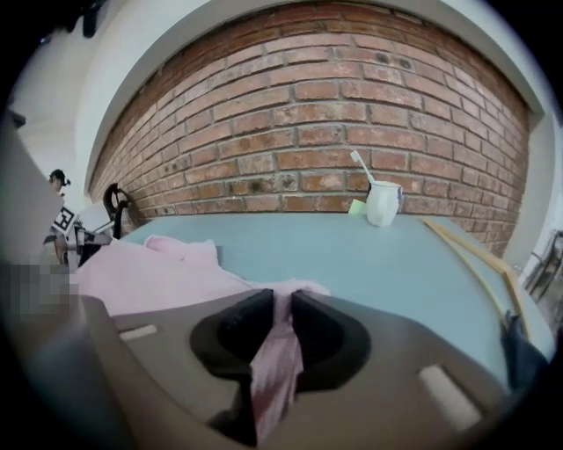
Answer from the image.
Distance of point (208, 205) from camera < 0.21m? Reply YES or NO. NO.
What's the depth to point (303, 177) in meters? 0.340m.
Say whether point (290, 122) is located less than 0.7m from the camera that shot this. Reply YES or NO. YES.
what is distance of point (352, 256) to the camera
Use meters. 0.196m.
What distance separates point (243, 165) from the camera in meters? 0.360m.
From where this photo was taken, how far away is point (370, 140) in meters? 0.261m.
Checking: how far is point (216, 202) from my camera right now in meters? 0.433m.
